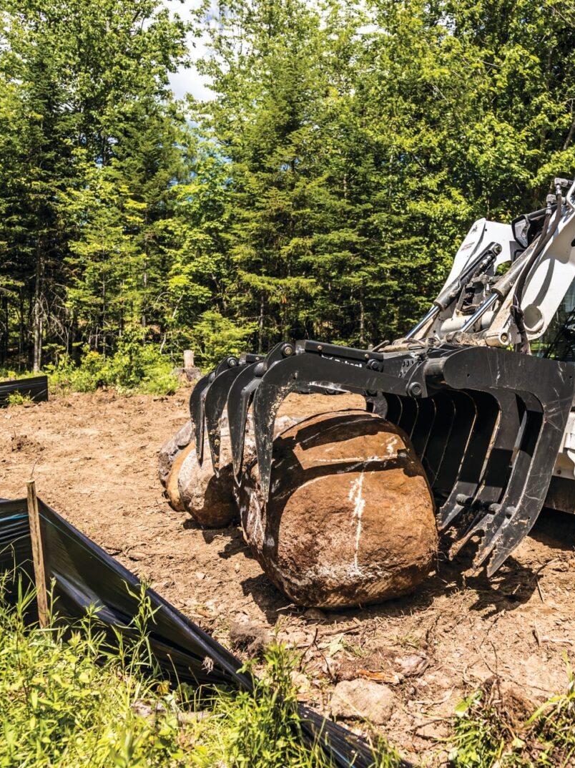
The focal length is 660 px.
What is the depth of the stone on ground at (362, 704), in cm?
313.5
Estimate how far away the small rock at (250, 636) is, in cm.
368.4
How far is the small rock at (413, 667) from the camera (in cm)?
343.0
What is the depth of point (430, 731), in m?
2.926
